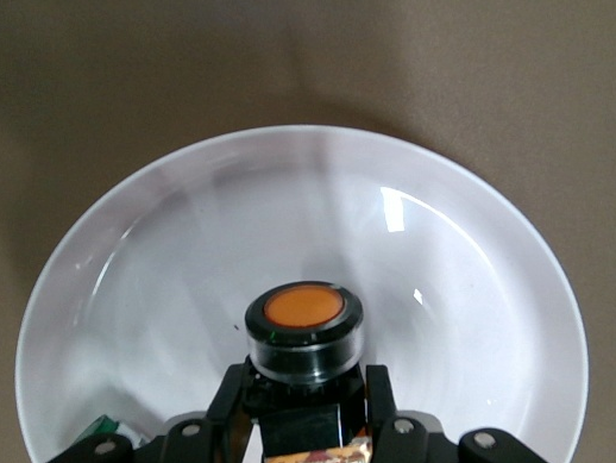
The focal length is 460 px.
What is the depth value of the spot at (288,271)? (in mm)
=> 156 millimeters
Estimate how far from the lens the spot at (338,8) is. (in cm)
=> 13.6 centimeters
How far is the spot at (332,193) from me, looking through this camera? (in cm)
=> 14.7 centimeters
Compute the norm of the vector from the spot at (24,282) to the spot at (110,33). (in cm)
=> 8.8 centimeters
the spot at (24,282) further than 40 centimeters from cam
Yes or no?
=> no
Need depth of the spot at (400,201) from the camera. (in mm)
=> 146 millimeters
